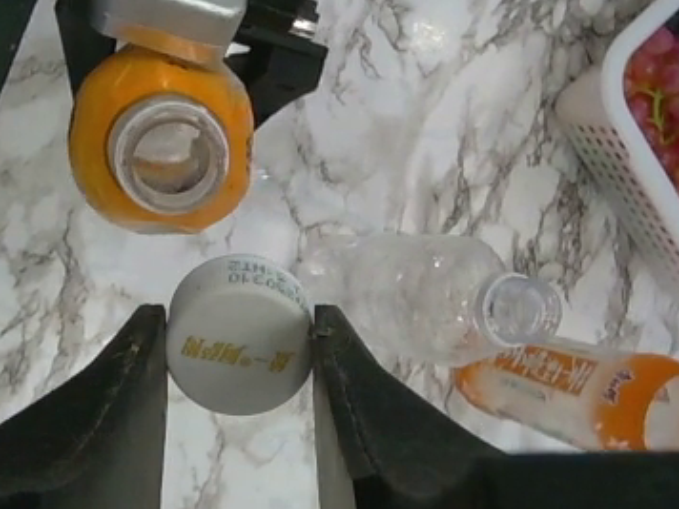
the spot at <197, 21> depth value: 20.1 cm.
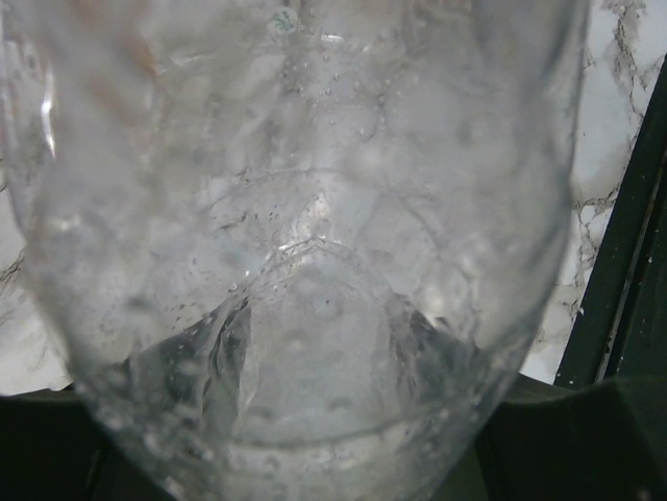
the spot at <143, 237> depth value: 27.5 cm.
